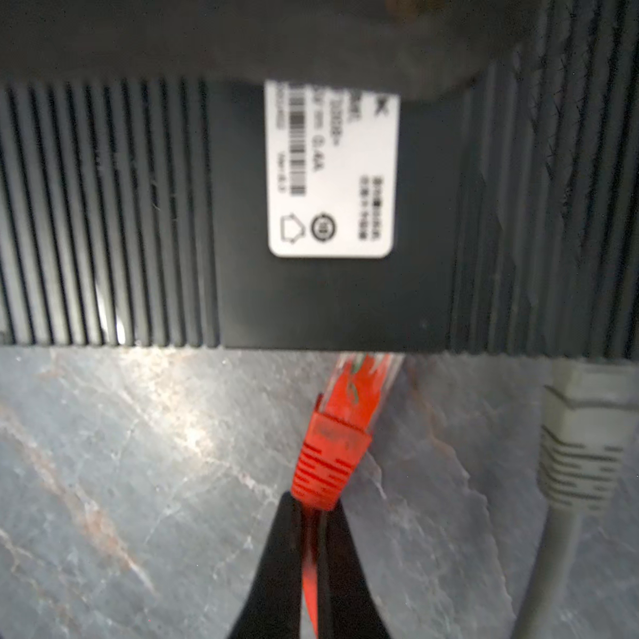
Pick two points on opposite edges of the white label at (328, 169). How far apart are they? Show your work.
True span ≈ 2.0 cm
Edge pixels: (266, 169), (396, 170)
Apparent span = √((396 − 266)² + (170 − 169)²) = 130 px
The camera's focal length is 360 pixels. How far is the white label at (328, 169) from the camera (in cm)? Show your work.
Depth = focal length × true span ÷ apparent span = 360 × 2.0 ÷ 130 = 5.5 cm
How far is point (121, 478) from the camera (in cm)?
10.3
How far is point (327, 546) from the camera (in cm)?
7.3
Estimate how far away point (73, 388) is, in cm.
9.8
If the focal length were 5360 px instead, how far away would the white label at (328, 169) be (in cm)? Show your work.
Depth = focal length × true span ÷ apparent span = 5360 × 2.0 ÷ 130 = 82.5 cm
